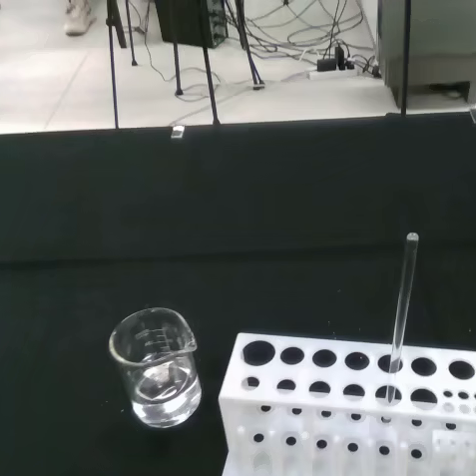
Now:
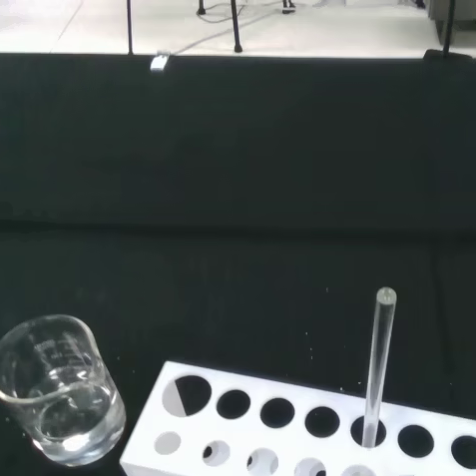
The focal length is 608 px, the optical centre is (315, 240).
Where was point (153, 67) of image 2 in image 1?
[173, 136]
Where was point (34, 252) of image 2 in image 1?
[103, 282]
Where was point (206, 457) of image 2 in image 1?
[279, 389]
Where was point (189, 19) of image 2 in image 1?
[168, 99]
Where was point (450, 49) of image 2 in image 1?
[407, 110]
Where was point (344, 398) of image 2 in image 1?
[370, 345]
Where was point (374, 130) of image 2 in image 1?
[360, 172]
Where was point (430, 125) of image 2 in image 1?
[404, 165]
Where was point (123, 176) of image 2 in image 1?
[164, 220]
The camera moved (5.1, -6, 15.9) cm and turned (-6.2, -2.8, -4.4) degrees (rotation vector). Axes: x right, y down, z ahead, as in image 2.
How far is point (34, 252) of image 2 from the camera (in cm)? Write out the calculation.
In image 1: (103, 282)
Lens distortion: small
Corrected for the turn = (103, 282) rotated by (6.2, 2.8, 4.4) degrees = (136, 201)
Disparity in x = 136 - 34 = 102 px
Pixels from centre = 136 - 315 = -179 px
Depth = (focal length × move right - pixels from centre × move ahead) / disparity = (608 × 5.1 - (-179) × 15.9) / 102 = (3100.8 - (-2846.1)) / 102 = 5946.9 / 102 = 58.3 cm
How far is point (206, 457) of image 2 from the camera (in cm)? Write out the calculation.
In image 1: (279, 389)
Lens distortion: small
Corrected for the turn = (279, 389) rotated by (6.2, 2.8, 4.4) degrees = (301, 319)
Disparity in y = 319 - 457 = -138 px
Pixels from centre = 319 - 240 = 79 px
Depth = (focal length × move down - pixels from centre × move ahead) / disparity = (608 × (-6) - 79 × 15.9) / (-138) = (-3648 - 1256.1) / (-138) = -4904.1 / (-138) = 35.5 cm
